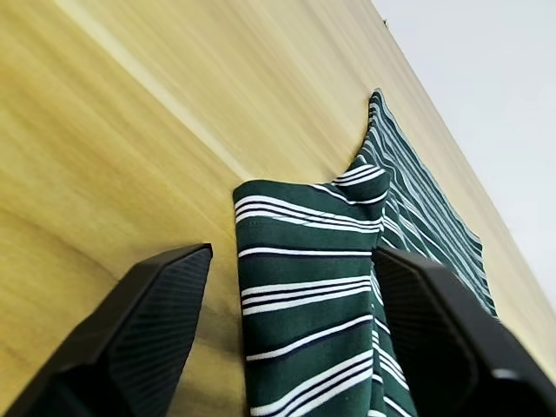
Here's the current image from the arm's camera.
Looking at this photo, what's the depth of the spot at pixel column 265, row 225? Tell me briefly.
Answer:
Estimated at 125 millimetres.
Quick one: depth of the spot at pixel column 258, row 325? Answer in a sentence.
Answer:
Its depth is about 108 millimetres.
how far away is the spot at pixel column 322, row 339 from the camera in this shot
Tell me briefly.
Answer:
121 millimetres from the camera.
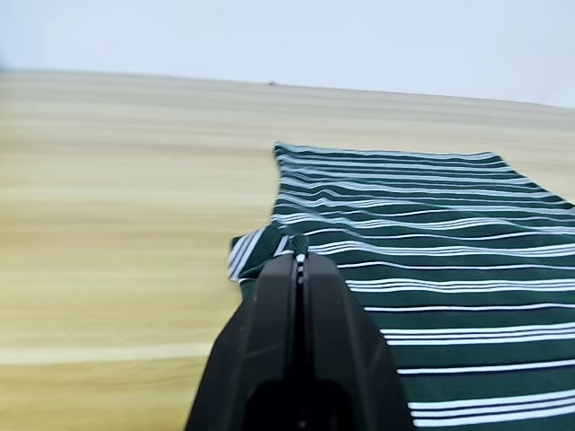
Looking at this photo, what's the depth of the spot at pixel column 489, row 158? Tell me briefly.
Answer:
Estimated at 380 millimetres.
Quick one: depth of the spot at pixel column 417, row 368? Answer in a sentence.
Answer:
Its depth is about 131 millimetres.
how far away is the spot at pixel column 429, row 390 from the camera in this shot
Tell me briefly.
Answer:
123 millimetres from the camera.
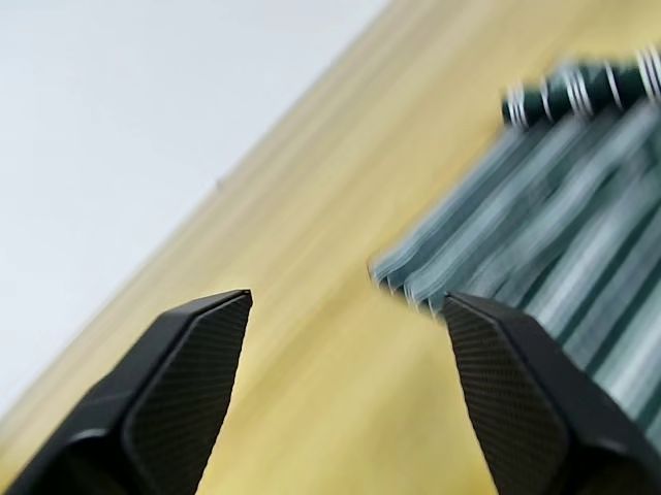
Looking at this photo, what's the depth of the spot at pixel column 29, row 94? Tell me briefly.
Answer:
Estimated at 458 millimetres.
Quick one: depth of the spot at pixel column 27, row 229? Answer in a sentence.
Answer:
Its depth is about 523 millimetres.
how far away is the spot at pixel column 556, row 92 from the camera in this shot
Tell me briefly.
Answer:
219 millimetres from the camera.
